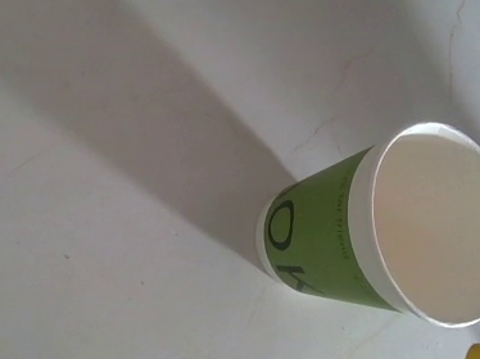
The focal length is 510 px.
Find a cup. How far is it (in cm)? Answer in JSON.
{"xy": [402, 227], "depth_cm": 26.9}
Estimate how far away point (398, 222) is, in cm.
27.1
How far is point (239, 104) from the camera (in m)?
0.311
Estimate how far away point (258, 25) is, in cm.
32.8
